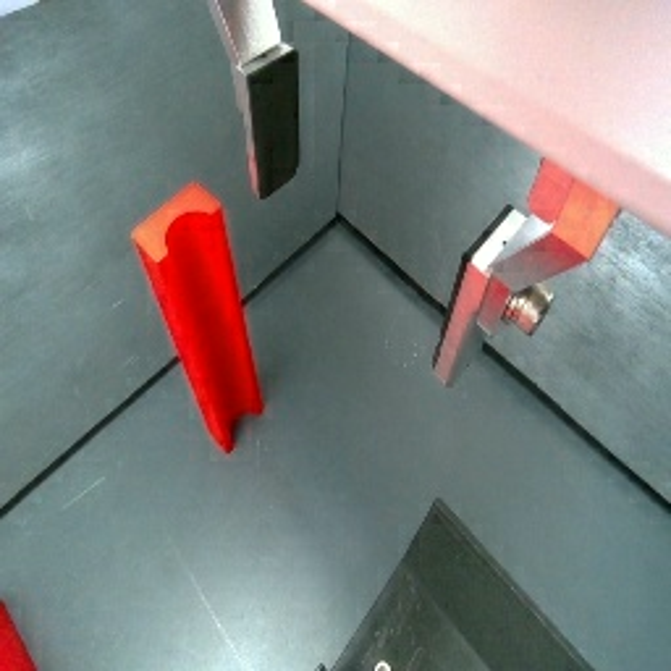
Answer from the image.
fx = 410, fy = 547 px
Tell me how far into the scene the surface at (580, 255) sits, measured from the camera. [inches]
About 3.8 inches from the camera.
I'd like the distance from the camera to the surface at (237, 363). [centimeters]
Depth: 27.1 centimeters.
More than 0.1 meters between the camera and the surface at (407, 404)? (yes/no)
Yes.
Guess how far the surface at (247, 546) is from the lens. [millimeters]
272 millimeters or so.
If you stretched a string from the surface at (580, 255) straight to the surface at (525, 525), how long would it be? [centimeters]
Close to 22.5 centimeters.
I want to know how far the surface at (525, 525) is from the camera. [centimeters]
Looks like 27.7 centimeters.
